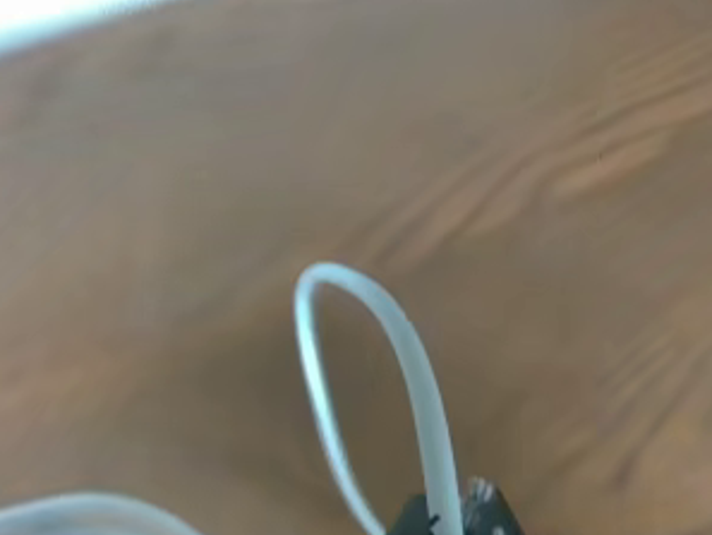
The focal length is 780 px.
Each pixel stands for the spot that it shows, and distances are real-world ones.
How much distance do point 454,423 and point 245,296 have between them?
15.5 centimetres

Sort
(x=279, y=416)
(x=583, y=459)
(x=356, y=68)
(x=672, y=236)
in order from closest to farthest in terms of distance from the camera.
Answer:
1. (x=583, y=459)
2. (x=279, y=416)
3. (x=672, y=236)
4. (x=356, y=68)

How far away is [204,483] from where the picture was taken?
16.44 inches

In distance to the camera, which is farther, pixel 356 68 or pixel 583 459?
pixel 356 68

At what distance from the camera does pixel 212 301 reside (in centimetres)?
49.1

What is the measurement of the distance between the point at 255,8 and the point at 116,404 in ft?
1.242

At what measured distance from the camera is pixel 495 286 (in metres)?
0.476

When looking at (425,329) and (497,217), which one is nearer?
(425,329)

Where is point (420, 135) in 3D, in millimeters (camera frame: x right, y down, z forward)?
(48, -95, 565)

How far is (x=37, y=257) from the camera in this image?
0.528 meters

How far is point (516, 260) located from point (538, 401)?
0.101m

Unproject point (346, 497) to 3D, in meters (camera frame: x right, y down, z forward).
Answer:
(-0.004, 0.120, 0.404)

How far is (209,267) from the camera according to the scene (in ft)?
1.665

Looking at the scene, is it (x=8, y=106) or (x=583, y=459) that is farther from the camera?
(x=8, y=106)

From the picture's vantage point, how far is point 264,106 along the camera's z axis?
59.9 centimetres

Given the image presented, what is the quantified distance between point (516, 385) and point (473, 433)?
0.039m

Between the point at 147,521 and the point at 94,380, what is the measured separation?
0.318 ft

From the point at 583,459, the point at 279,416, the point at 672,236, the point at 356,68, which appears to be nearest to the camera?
the point at 583,459

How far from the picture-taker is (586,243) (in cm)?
48.9

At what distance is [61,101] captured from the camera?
62.5 centimetres

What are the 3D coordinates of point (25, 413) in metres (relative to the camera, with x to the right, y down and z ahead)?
(-0.185, 0.083, 0.456)

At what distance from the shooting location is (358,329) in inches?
18.39

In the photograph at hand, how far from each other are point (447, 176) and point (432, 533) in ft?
1.515
